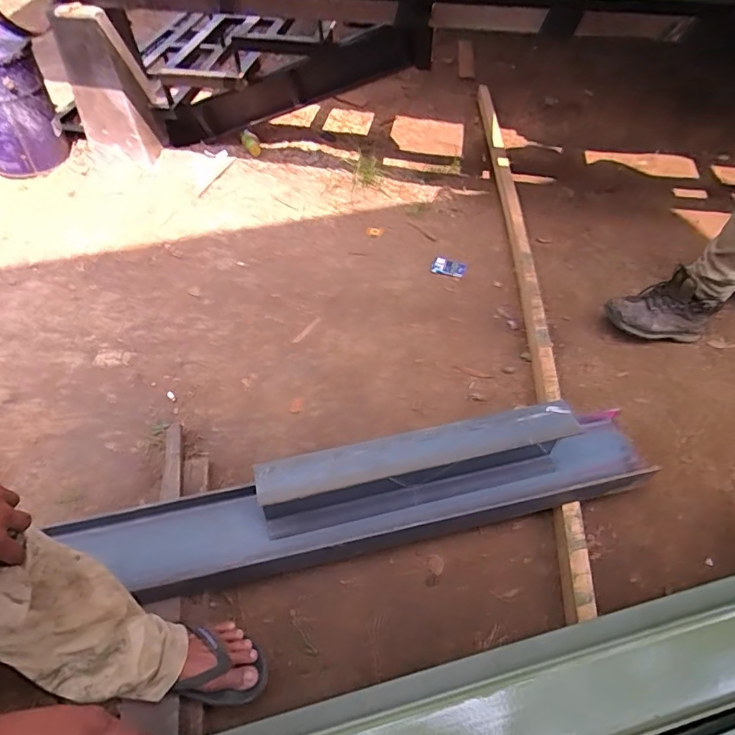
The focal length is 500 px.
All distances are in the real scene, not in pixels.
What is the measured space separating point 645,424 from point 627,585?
41.7 cm

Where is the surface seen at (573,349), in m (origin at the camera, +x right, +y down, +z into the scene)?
(0.573, -0.049, 1.377)

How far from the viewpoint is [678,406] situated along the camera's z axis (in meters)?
1.256

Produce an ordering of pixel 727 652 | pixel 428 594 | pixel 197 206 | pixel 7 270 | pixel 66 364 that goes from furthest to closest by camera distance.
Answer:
pixel 197 206
pixel 7 270
pixel 66 364
pixel 428 594
pixel 727 652

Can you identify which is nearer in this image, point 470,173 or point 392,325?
point 392,325

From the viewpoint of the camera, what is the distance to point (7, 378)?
1.226m

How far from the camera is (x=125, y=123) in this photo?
5.723ft

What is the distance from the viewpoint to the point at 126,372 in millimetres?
1253

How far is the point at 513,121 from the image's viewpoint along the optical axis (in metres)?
2.548

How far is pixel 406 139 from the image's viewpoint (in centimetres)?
208.7

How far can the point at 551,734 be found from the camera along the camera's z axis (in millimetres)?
588

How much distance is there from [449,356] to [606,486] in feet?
1.655

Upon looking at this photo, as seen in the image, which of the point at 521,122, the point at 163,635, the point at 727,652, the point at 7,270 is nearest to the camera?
the point at 727,652

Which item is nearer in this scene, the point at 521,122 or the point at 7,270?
the point at 7,270

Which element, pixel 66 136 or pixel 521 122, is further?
pixel 521 122

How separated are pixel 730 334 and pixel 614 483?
0.801m

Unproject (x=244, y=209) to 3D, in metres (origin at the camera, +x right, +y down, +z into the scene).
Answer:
(-0.427, -0.550, 1.727)

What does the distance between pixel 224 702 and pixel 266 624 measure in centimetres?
14.9

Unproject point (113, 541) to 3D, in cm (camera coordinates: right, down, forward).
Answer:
(-44.9, 30.7, 87.8)

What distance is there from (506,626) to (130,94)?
6.318ft

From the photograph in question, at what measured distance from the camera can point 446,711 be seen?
59.2 cm

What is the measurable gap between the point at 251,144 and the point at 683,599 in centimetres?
192.2

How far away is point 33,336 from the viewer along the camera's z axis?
4.282 ft
